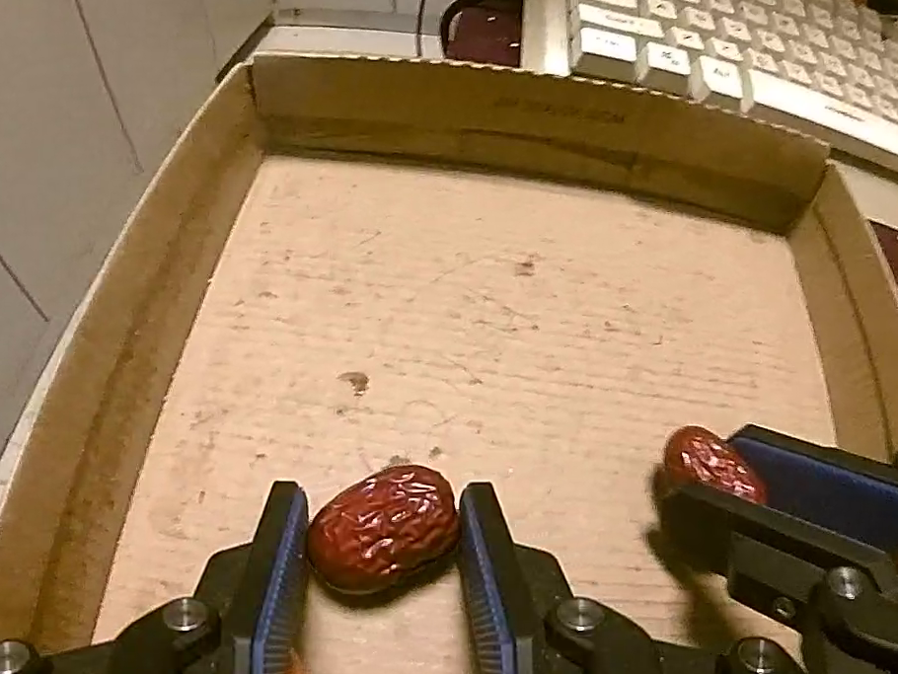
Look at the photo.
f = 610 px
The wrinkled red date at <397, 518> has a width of 21 millimetres.
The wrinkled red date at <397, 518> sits 113 millimetres from the camera.
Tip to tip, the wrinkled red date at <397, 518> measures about 31 millimetres.
